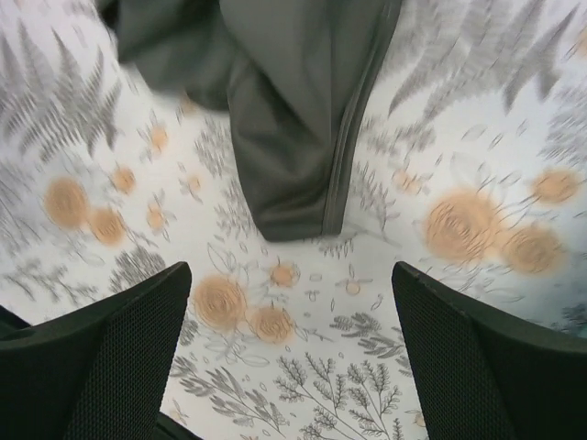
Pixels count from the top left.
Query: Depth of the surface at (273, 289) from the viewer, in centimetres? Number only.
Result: 25.1
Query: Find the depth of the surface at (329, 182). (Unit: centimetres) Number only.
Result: 21.6
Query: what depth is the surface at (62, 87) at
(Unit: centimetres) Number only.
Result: 27.0
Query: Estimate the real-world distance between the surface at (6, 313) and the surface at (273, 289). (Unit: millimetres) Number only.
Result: 246
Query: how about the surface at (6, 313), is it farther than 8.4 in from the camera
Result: yes
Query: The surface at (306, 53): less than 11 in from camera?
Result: yes
